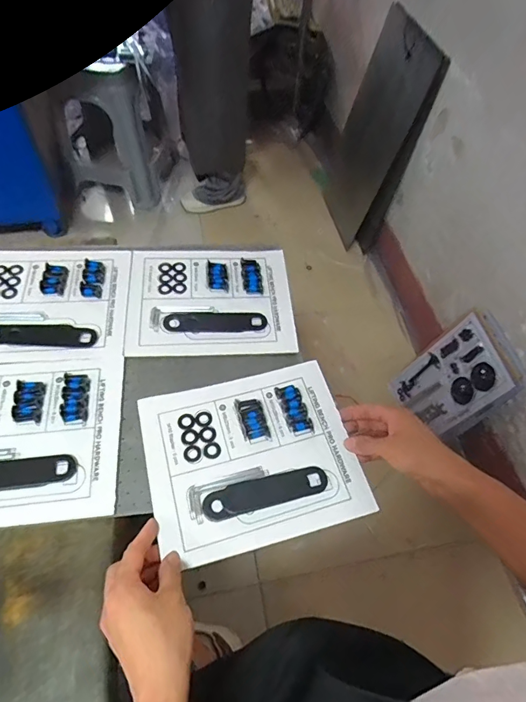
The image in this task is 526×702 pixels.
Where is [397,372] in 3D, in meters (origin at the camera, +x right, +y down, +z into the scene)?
(0.443, 0.070, 1.403)

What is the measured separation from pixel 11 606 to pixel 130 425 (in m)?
0.193

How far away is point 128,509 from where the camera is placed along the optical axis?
1.454 feet

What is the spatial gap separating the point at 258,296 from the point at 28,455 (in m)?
0.346

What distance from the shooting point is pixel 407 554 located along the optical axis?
3.644 feet

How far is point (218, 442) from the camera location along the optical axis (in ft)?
1.593

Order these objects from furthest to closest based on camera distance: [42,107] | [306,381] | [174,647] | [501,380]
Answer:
1. [42,107]
2. [501,380]
3. [306,381]
4. [174,647]

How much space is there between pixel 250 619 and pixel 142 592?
0.795 meters

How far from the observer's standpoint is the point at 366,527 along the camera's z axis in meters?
1.139

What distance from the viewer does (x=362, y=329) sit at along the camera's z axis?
5.023ft

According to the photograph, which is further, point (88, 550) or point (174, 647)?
point (88, 550)

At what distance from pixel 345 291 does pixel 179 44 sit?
96.9cm

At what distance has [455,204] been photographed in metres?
1.191

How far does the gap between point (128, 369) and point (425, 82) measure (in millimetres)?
1248

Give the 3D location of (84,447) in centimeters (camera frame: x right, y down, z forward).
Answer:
(-19.5, 10.6, 46.9)

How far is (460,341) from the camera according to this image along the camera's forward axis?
3.840 ft

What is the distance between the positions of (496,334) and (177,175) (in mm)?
1501

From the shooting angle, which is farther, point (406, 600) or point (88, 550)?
point (406, 600)

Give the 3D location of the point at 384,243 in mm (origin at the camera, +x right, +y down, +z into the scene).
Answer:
(468, -414, 1646)

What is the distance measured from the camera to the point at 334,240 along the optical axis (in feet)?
5.851

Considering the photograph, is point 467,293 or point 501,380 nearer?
point 501,380

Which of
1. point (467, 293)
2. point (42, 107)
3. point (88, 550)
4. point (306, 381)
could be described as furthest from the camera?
point (42, 107)

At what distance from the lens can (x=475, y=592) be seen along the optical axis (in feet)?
3.468
